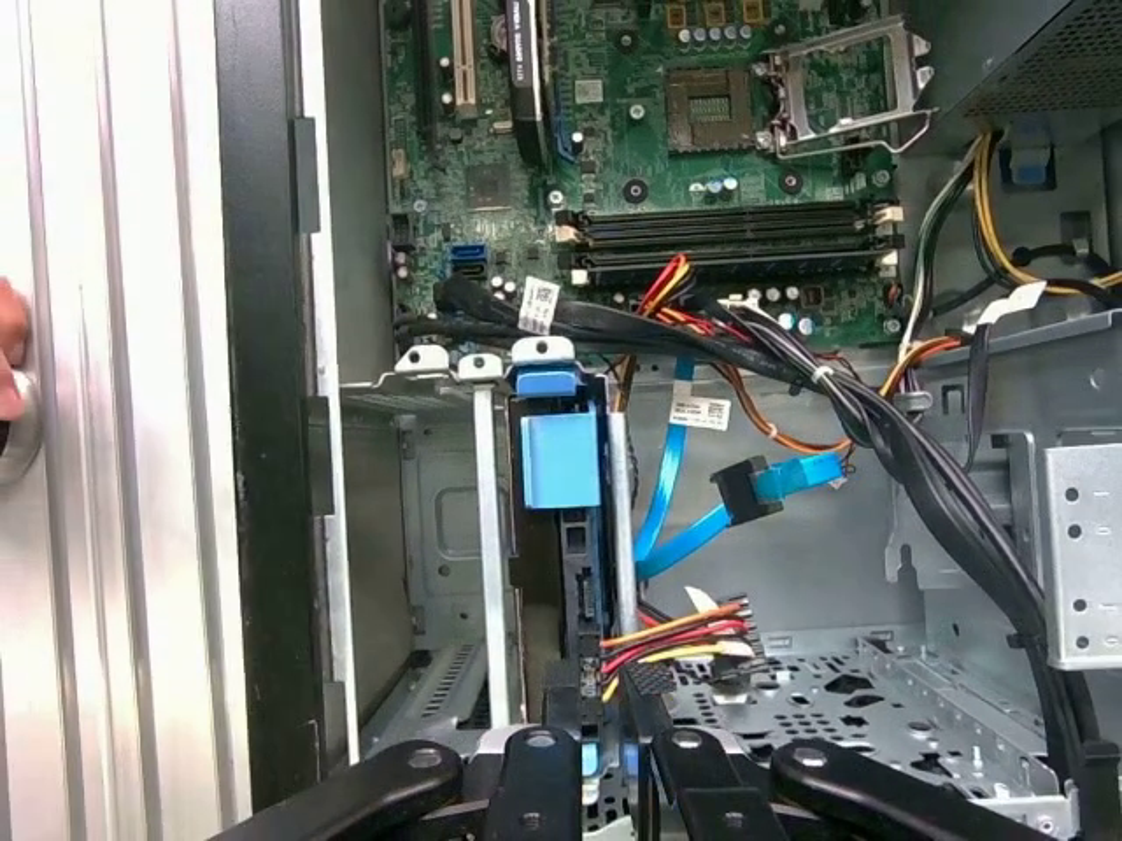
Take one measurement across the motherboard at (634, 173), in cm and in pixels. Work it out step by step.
Actual size ≈ 24.2 cm
Edge pixels: (390, 173), (893, 173)
Apparent size = 893 - 390 = 503 px
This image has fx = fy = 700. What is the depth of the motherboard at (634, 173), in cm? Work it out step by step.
Depth = focal length · actual size / apparent size = 700 · 24.2 / 503 = 33.7 cm
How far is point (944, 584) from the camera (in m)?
0.287
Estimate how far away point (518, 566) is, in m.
0.199
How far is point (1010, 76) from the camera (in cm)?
27.0
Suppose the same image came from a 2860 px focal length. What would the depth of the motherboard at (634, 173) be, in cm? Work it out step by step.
Depth = focal length · actual size / apparent size = 2860 · 24.2 / 503 = 137.6 cm
